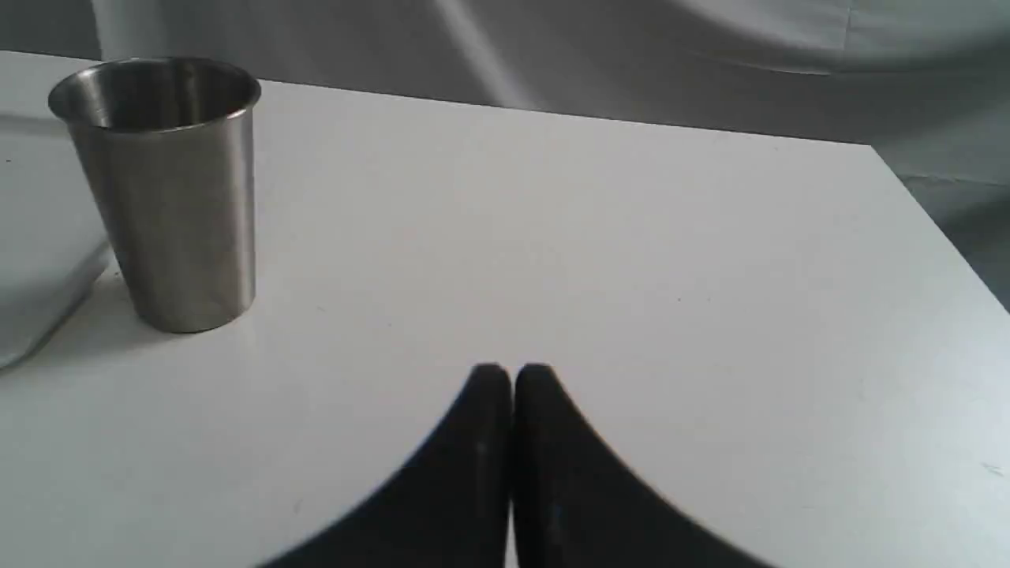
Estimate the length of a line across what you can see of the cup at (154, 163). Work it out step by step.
True size ≈ 12.6 cm
Endpoints: (154, 58), (154, 326)
Apparent size = 326 − 58 = 268 px
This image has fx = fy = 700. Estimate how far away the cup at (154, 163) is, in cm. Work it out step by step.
Distance from the camera = focal length × true size ÷ apparent size = 700 × 12.6 ÷ 268 = 32.9 cm
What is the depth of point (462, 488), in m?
0.078
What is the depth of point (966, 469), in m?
0.331
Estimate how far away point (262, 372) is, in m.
0.323
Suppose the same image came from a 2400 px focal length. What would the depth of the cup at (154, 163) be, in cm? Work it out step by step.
Distance from the camera = focal length × true size ÷ apparent size = 2400 × 12.6 ÷ 268 = 112.8 cm
